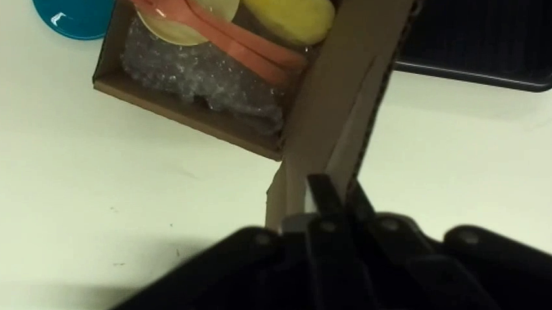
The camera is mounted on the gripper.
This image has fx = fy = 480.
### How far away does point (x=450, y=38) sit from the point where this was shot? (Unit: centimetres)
Looks like 49.1 cm.

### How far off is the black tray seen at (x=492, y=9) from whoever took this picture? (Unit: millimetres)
Roughly 500 mm.

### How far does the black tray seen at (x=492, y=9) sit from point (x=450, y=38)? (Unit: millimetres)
roughly 55 mm

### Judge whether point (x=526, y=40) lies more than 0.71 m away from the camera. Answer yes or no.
No.

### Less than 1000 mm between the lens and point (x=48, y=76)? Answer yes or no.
Yes.

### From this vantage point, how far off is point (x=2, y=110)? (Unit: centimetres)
Somewhere near 43.4 cm.

